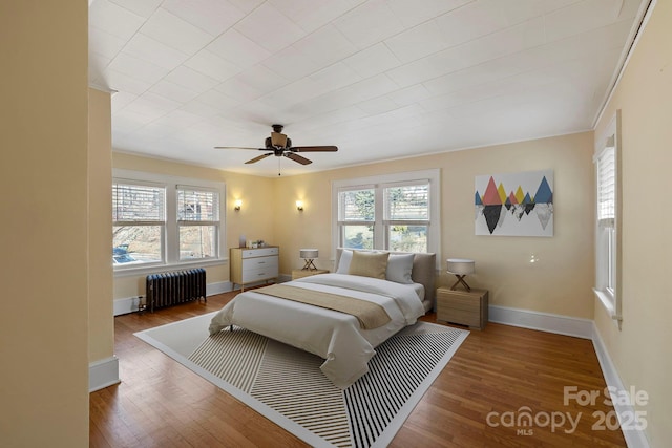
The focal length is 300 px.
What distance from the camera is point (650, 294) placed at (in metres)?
1.61

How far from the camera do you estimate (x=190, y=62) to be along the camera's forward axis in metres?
2.07

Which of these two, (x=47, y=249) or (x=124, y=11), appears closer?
(x=47, y=249)

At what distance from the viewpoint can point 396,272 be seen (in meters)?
4.46

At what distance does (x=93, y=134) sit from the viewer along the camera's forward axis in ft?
8.05

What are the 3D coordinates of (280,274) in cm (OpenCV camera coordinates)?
(-127, 116, 682)

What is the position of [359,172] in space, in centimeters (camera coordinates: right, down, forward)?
(44, -96, 554)

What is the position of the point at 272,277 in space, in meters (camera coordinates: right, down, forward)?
(-1.40, 1.18, 6.54)

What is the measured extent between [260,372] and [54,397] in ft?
6.90

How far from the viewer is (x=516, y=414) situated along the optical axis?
217 cm

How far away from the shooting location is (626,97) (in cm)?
209

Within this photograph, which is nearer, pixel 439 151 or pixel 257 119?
pixel 257 119

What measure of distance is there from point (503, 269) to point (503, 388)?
1981 millimetres

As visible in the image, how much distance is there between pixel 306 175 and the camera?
6.37 m

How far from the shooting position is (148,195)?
16.2ft

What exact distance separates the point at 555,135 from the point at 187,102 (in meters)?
4.25

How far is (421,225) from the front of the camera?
190 inches

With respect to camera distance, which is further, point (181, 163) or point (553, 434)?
point (181, 163)

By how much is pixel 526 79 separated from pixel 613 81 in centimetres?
70

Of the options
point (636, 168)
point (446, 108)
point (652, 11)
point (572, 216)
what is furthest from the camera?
point (572, 216)

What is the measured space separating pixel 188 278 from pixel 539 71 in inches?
214

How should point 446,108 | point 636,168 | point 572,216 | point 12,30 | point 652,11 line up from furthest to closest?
1. point 572,216
2. point 446,108
3. point 636,168
4. point 652,11
5. point 12,30

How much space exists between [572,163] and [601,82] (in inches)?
61.1
